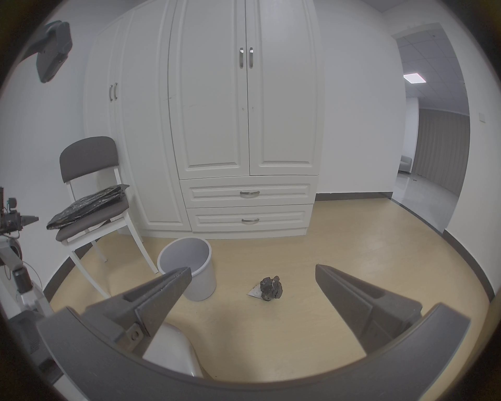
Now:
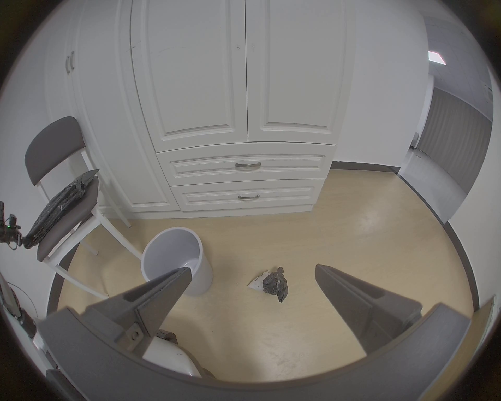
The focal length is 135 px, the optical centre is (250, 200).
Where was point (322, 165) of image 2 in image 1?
[309, 192]
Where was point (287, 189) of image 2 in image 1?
[282, 213]
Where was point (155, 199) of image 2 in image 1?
[171, 218]
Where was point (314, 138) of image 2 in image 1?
[300, 171]
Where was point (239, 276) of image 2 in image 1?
[240, 286]
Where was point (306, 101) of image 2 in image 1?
[291, 144]
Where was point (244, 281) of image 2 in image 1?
[244, 290]
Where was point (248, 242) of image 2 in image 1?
[248, 259]
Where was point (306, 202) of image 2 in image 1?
[300, 225]
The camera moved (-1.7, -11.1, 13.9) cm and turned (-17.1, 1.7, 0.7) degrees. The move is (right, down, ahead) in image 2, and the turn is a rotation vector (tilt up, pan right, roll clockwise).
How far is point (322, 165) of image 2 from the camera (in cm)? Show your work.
Match in image 1: (309, 192)
Lens distortion: too large to triangulate
Depth by eye ≈ 58.6 cm
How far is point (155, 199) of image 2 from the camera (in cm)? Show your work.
Match in image 1: (171, 218)
Lens distortion: too large to triangulate
Depth by eye ≈ 67.1 cm
